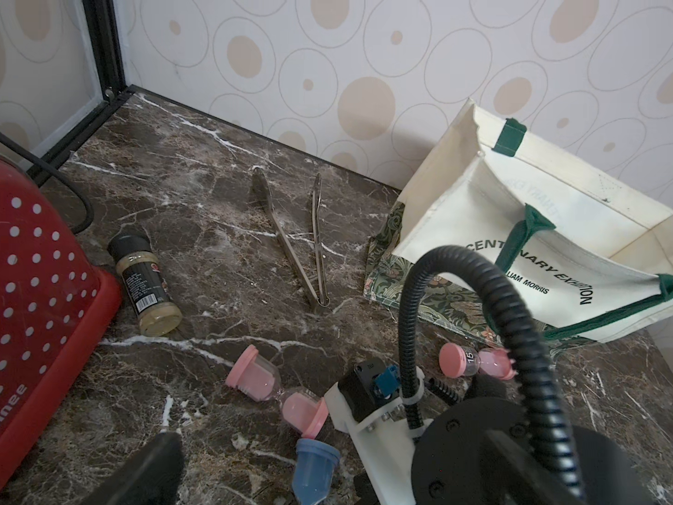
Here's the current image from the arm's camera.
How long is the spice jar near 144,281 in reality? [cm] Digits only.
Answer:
11.3
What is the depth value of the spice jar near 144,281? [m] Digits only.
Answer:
0.314
